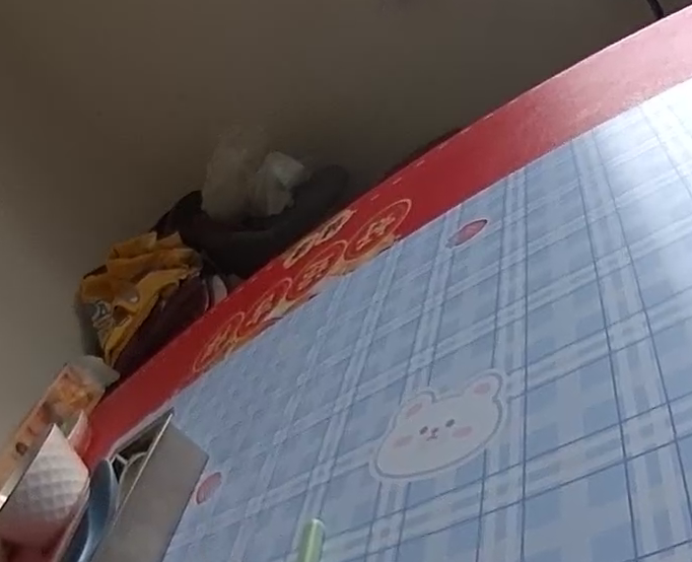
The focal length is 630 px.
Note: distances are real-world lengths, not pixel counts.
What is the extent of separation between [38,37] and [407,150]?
102.5 cm

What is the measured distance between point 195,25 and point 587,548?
1.432 meters

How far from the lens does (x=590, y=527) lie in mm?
150

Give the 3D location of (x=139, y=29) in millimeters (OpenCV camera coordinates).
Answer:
(-511, -614, 1372)

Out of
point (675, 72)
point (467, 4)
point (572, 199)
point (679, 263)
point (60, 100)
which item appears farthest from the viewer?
point (60, 100)

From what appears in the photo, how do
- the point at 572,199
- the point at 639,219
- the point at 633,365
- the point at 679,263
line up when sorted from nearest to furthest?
the point at 633,365 → the point at 679,263 → the point at 639,219 → the point at 572,199

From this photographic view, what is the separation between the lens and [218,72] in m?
1.383

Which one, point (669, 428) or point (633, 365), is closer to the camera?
point (669, 428)

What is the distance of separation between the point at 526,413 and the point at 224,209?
114.6cm

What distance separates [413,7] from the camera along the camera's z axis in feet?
3.984

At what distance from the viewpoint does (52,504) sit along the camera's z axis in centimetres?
57.9

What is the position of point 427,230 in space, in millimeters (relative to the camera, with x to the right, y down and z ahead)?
(56, -35, 437)

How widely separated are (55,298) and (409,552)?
3.879ft

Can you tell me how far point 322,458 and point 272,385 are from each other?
133 mm

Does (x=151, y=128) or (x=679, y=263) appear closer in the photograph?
(x=679, y=263)

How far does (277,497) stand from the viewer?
0.294m

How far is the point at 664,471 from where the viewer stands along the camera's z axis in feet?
0.480

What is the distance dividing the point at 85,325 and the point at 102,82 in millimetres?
633

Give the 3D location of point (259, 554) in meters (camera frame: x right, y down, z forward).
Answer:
(-0.043, 0.121, 0.265)

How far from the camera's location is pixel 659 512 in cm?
13.7

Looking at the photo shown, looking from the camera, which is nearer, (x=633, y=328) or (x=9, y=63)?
(x=633, y=328)

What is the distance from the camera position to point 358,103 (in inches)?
52.92

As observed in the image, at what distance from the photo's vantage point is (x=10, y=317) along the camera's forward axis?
1.101 m
